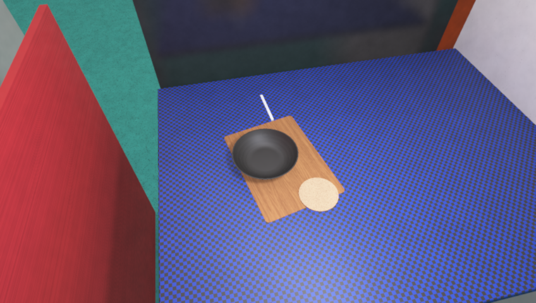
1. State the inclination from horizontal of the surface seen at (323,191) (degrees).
Approx. 0 deg
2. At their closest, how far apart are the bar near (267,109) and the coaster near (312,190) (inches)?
Approx. 9.8 inches
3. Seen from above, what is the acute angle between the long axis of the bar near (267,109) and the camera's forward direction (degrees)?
Approx. 17 deg
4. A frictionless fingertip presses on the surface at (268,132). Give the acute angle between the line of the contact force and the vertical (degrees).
Approx. 50 deg
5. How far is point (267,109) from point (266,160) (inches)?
Approx. 8.3 inches
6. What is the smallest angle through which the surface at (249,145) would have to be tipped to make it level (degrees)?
Approx. 33 deg
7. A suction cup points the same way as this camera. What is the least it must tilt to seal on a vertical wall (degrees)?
Approx. 50 deg
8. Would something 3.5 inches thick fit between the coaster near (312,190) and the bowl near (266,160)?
No
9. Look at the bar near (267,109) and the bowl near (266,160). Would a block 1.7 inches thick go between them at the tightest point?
Yes
